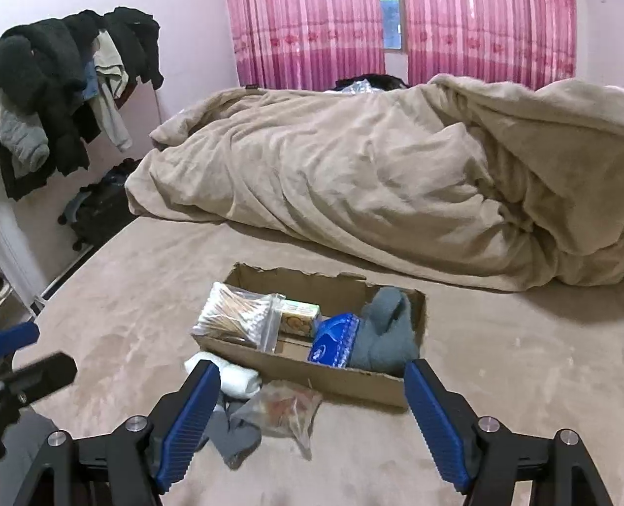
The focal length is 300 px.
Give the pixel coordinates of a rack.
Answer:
(61, 98)

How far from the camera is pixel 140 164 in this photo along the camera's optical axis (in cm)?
68.6

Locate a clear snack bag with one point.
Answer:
(285, 410)

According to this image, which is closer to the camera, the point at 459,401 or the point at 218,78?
the point at 459,401

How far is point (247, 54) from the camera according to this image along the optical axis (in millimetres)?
2388

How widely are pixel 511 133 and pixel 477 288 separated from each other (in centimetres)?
24.6

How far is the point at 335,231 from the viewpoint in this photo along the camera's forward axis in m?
0.489

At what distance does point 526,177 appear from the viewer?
1.192 ft

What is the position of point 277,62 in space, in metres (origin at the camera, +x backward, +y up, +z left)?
(-2.385, 1.768, 0.316)

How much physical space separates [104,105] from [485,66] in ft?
8.827

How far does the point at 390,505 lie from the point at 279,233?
0.484 m

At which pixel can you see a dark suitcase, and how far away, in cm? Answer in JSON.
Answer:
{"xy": [95, 211], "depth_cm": 119.6}

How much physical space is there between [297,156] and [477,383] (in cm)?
44.7

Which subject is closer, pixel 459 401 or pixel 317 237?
pixel 459 401

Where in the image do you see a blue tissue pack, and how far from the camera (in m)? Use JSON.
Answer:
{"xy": [334, 341], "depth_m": 0.313}

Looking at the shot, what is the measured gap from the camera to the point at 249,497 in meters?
0.222

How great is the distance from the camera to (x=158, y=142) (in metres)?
0.679

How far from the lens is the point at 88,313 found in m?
0.433

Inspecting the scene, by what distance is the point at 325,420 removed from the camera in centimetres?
28.6

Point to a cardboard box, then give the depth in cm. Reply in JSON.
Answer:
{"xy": [297, 371], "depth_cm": 28.9}

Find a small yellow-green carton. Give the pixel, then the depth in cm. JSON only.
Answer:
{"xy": [300, 316], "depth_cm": 34.7}

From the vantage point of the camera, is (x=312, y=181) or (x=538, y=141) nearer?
(x=538, y=141)

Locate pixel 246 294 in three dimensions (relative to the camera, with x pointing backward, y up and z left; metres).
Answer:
(-0.349, -0.048, 0.077)
